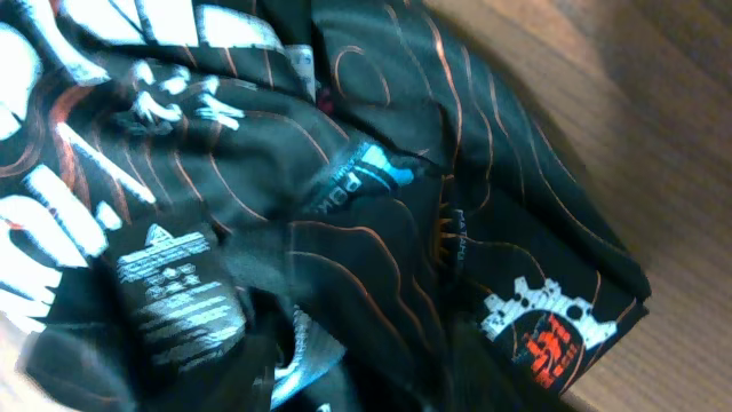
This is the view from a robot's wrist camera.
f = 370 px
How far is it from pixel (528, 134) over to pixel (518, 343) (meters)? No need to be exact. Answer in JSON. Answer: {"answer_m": 0.07}
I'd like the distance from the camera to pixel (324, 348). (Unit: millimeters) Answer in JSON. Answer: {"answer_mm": 118}
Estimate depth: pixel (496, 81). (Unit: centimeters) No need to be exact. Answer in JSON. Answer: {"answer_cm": 13}
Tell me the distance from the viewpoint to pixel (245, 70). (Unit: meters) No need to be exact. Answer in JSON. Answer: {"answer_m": 0.13}
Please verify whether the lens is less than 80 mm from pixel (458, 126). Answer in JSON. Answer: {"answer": false}
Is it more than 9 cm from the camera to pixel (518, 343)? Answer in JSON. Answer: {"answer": true}
